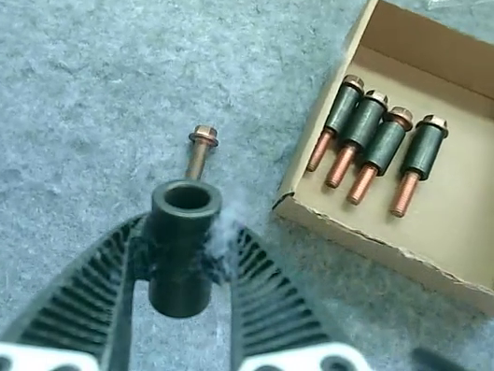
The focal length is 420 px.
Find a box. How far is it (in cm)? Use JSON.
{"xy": [432, 69], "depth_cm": 31.2}
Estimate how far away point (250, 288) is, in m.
0.096
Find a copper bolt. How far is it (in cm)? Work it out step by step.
Pixel: (407, 184)
Edges: (395, 216), (413, 171)
Size in pixels = √((413 − 395)² + (216 − 171)²) = 48 px
Physical size ≈ 3.3 cm
Distance = focal length × physical size / size in pixels = 420 × 3.3 / 48 = 28.9 cm
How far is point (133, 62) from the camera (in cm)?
30.9
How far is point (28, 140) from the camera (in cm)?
28.4
